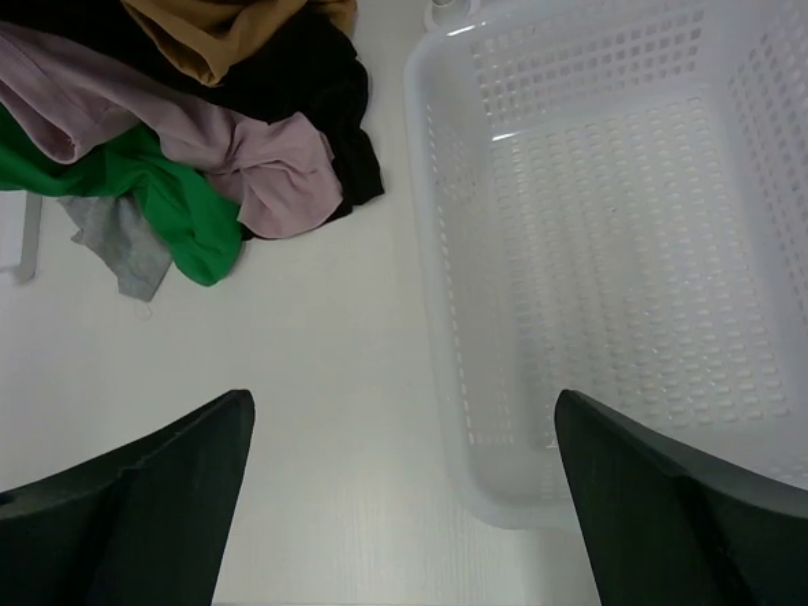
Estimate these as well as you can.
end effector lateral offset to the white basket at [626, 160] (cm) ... right by 18
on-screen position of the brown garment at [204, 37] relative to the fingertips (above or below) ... above
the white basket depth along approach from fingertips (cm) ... 30
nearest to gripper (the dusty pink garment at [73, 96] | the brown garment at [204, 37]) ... brown garment
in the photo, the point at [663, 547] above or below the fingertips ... below
